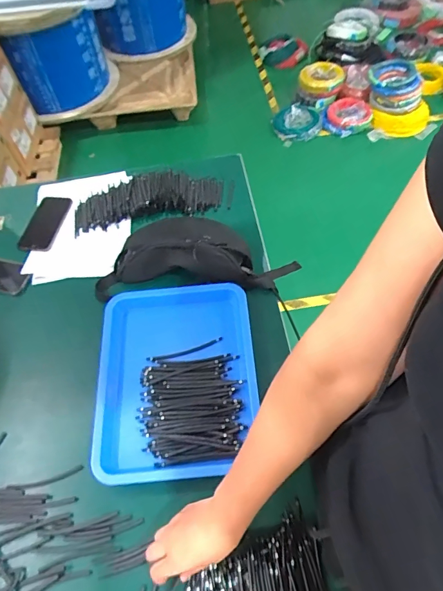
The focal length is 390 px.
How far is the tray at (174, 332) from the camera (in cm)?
67.1
